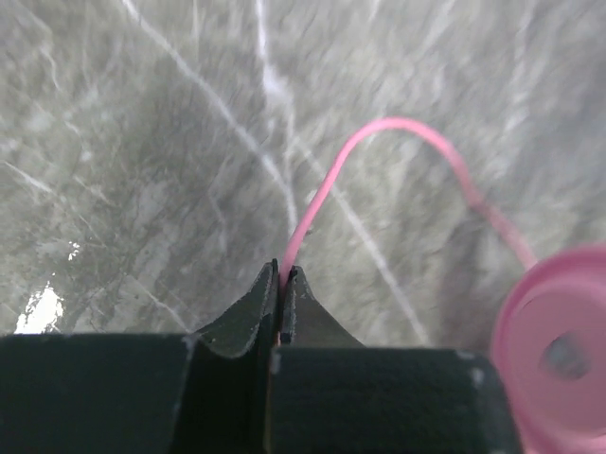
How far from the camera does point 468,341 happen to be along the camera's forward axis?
9.50 inches

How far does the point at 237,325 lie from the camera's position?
3.33 inches

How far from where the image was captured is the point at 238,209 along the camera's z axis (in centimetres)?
17.2

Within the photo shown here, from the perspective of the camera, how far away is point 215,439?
0.049 metres

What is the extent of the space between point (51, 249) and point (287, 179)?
0.103 meters

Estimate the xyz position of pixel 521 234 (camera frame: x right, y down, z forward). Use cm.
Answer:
(15.3, 0.3, 25.7)

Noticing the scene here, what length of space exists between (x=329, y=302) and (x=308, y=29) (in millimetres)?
137

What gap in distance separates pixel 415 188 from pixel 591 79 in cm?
19.1

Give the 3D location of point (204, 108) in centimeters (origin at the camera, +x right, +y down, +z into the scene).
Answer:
(-4.2, -5.3, 16.2)

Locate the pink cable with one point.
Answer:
(327, 185)

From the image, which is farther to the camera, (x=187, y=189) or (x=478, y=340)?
(x=478, y=340)

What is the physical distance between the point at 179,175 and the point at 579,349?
176mm

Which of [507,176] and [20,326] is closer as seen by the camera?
[20,326]

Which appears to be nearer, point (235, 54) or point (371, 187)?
point (235, 54)

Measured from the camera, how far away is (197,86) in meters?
0.160

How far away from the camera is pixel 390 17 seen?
200mm

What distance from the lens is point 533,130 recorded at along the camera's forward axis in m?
0.255

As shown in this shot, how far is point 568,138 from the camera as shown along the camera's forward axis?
0.894 ft
